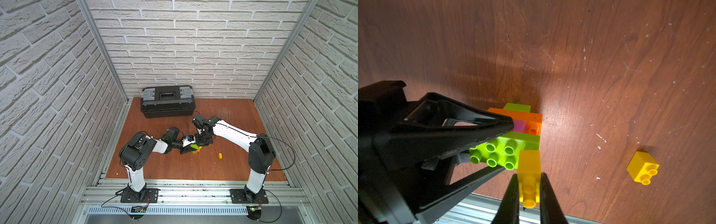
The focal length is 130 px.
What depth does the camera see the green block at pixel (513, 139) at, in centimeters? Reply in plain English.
The camera sees the green block at pixel (513, 139) at a depth of 11.6 cm.
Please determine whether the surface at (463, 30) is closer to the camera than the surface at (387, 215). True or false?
false
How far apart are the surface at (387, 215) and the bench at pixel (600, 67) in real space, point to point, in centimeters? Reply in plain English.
The estimated distance from the bench at pixel (600, 67) to the surface at (387, 215) is 21.7 cm.
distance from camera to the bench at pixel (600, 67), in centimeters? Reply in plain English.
From the look of it, the bench at pixel (600, 67) is 13.4 cm from the camera.
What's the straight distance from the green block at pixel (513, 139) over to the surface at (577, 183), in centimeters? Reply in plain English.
Straight-line distance, the green block at pixel (513, 139) to the surface at (577, 183): 15.8 cm.
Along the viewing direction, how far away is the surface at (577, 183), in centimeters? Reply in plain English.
The range from the camera to the surface at (577, 183) is 20.8 cm.
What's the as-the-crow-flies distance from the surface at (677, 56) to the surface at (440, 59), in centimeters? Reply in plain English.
distance from the surface at (677, 56) to the surface at (440, 59) is roughly 25.6 cm
